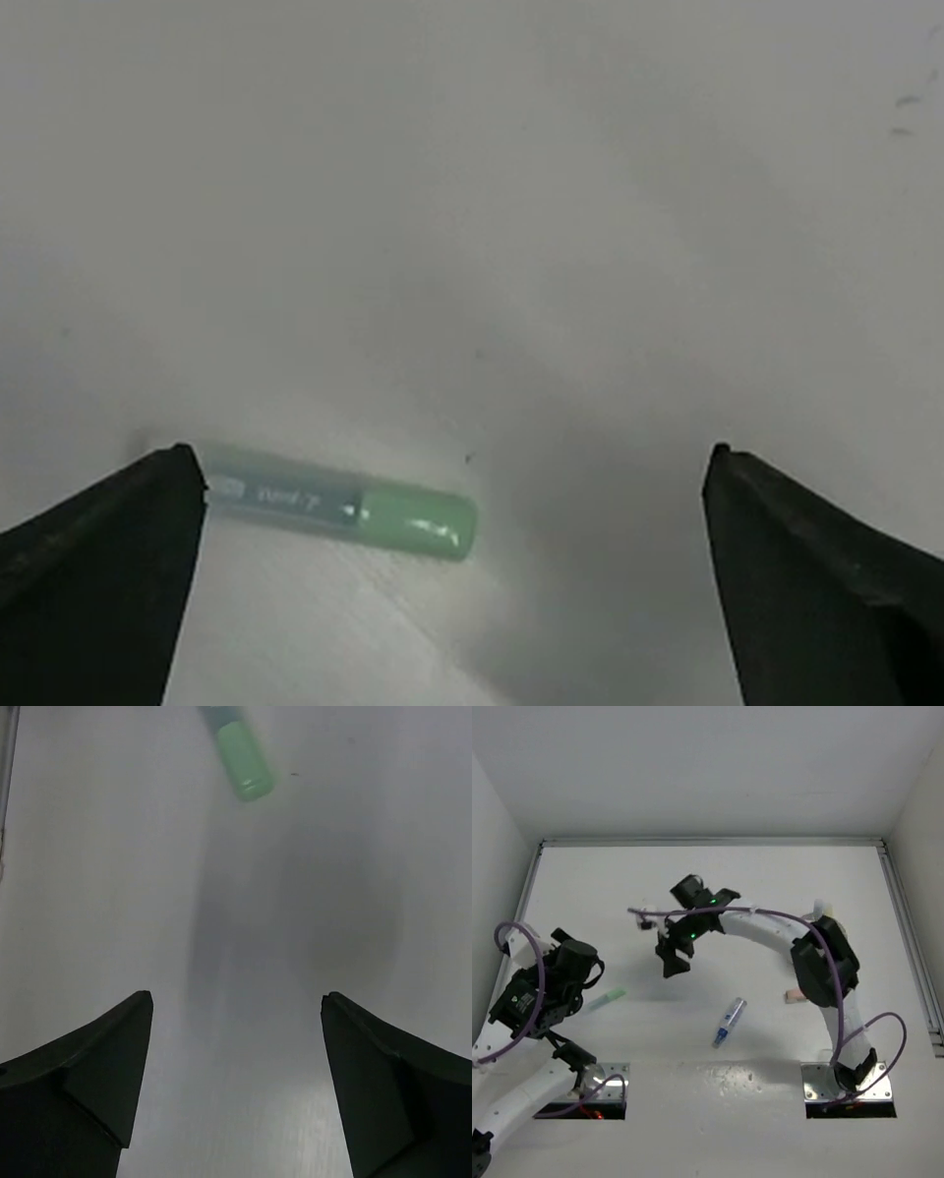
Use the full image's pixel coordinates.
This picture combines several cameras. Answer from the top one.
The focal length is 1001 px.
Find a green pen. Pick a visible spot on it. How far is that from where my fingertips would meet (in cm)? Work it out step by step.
Where the fingertips would meet: at (450, 472), depth ≈ 14.9 cm
Green pen: at (340, 504), depth ≈ 35.1 cm
Forward = object depth - fingertip depth = 35.1 - 14.9 = 20.2 cm
Right of the fingertips ≈ -4.8 cm
Down from the fingertips ≈ 3.6 cm
Straight-line distance = √(forward² + right² + down²) = √(20.2² + (-4.8)² + 3.6²) = 21.1 cm
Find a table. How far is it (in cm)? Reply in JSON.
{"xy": [690, 44], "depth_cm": 43.2}
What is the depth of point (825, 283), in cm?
44.2
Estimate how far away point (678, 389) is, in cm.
41.0
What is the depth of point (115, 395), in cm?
33.5
